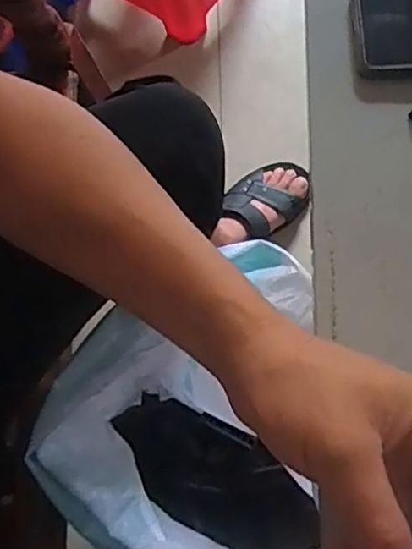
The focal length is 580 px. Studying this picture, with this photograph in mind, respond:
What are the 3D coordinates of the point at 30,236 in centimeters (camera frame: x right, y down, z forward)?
(-10.5, -2.5, 36.6)

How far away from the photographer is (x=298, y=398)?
0.878ft

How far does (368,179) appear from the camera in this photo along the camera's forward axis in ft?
1.22

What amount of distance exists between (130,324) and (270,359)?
27.4 cm

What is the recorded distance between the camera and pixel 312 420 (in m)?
0.26

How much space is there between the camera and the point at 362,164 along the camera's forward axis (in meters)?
0.37

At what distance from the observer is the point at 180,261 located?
1.027ft

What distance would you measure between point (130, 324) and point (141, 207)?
0.23 m

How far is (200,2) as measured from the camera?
36.92 inches

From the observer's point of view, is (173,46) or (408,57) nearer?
(408,57)

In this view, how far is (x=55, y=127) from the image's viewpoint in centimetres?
34.7

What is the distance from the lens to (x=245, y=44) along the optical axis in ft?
3.28

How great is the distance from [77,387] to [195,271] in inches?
9.02

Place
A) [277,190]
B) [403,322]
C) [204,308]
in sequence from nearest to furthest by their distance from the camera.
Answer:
[204,308]
[403,322]
[277,190]

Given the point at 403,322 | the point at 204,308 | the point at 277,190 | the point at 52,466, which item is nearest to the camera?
the point at 204,308

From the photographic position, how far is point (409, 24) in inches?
14.70

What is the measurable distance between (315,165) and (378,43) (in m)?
0.10

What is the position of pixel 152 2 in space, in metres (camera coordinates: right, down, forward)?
(-0.094, -0.472, 0.967)

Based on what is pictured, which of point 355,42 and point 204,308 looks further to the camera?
point 355,42

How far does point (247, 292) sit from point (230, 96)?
2.484ft

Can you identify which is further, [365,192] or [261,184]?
[261,184]

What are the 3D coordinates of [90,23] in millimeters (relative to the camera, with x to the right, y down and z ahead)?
(-209, -456, 1027)

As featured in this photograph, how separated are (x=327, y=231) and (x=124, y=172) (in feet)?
0.43
